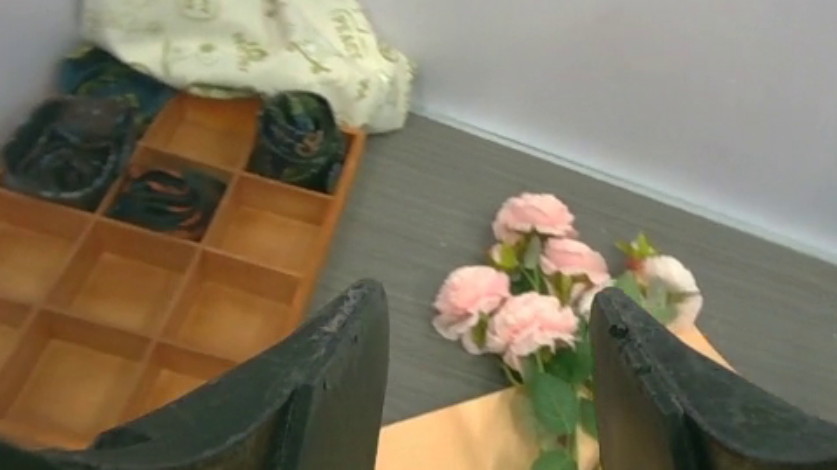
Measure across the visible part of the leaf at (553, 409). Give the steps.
Real size ≈ 4.3 cm
Endpoints: (553, 376), (553, 434)
Apparent size = 434 - 376 = 58 px
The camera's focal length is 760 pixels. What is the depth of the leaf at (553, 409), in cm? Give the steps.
Depth = focal length × real size / apparent size = 760 × 4.3 / 58 = 56.3 cm
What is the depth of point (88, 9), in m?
0.636
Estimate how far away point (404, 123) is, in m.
0.803
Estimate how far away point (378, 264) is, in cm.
68.4
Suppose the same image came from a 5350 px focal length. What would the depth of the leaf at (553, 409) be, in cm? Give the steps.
Depth = focal length × real size / apparent size = 5350 × 4.3 / 58 = 396.6 cm
